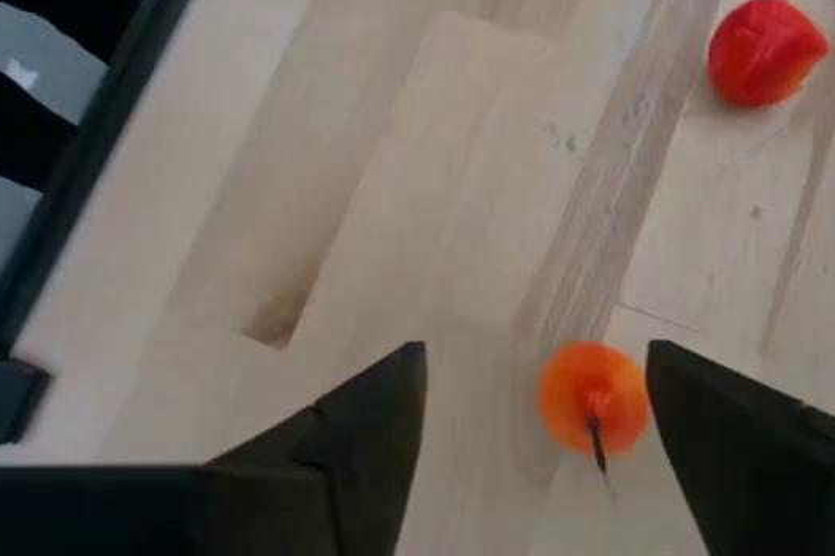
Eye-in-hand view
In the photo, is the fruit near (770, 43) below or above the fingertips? Above.
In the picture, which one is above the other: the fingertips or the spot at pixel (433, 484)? The fingertips.
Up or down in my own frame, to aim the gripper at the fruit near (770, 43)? up
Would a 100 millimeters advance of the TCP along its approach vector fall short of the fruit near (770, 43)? Nope.
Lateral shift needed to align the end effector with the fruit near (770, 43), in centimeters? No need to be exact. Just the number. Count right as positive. 7
